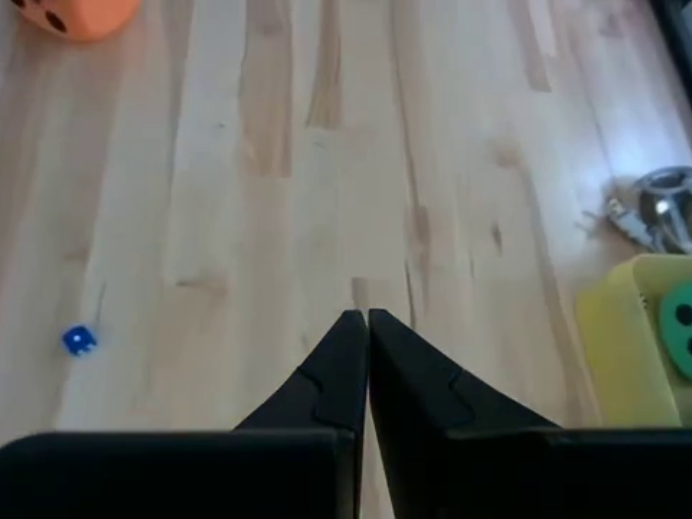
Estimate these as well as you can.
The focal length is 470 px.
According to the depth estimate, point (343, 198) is 14.5 in from the camera.
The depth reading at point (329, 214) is 14.1 in.
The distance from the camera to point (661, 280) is 14.8 in.
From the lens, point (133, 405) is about 10.9 in away.
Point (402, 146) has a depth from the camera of 15.9 in.
